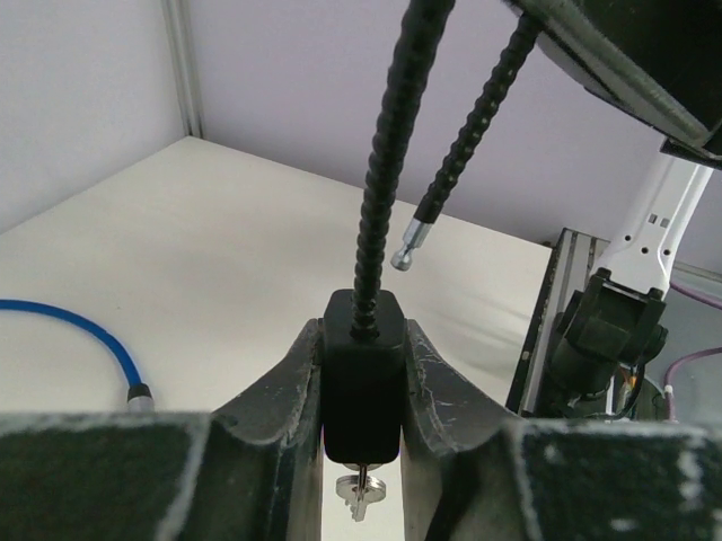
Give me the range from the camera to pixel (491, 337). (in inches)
I'd estimate 23.3 inches.
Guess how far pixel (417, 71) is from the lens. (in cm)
Close to 7.5 centimetres.
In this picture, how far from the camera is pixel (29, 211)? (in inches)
The camera is 28.4 inches from pixel (29, 211).
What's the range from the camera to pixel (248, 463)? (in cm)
It's roughly 4.8 centimetres from the lens.
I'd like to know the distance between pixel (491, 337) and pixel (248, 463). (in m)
Approximately 0.573 metres.
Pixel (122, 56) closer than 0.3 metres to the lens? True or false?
false
